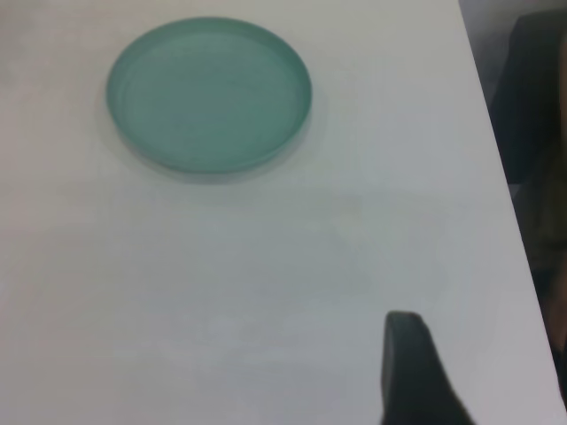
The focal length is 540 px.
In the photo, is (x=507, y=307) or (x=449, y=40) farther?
(x=449, y=40)

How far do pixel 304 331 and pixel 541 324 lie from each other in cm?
20.1

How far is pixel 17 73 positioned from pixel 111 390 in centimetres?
35.6

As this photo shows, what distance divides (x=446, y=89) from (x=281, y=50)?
0.617 ft

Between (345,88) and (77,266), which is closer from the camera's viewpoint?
(77,266)

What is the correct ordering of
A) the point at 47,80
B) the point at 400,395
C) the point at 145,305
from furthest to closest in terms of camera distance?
1. the point at 47,80
2. the point at 145,305
3. the point at 400,395

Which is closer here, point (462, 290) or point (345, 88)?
point (462, 290)

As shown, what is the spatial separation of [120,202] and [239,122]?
0.14 metres

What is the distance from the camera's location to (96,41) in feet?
1.98

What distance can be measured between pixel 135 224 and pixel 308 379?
0.20 m

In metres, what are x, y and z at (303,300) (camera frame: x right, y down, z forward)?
(0.021, 0.071, 0.457)

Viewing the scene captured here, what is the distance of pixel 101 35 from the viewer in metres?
0.61

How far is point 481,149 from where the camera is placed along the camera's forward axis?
558 mm

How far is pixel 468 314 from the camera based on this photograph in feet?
1.51

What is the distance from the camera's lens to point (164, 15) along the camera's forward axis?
632 mm

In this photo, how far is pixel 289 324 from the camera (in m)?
0.45

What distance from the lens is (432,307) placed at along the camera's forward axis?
1.514 feet

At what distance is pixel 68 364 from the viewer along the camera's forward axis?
41.7cm

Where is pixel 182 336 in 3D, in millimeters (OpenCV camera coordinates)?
(-78, 96, 434)

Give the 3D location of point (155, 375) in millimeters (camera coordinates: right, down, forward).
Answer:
(-95, 122, 417)

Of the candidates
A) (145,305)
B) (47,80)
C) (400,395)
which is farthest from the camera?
(47,80)

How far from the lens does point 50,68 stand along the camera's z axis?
0.58 metres

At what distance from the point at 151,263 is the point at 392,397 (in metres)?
0.40
